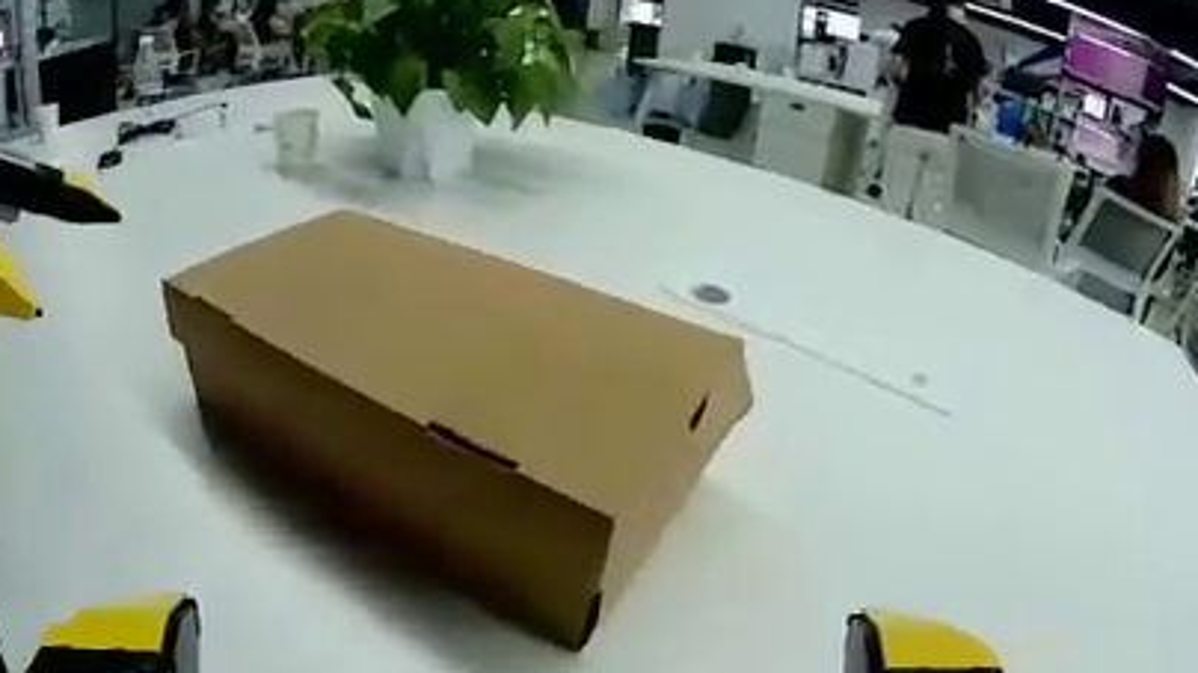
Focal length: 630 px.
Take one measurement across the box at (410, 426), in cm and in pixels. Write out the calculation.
Physical size ≈ 16.8 cm
Opposite edges: (354, 522), (507, 261)
Apparent size = sqrt((507 - 354)^2 + (522 - 261)^2) = 303 px
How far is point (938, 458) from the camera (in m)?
0.366
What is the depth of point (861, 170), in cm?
309.7
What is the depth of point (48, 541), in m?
0.255
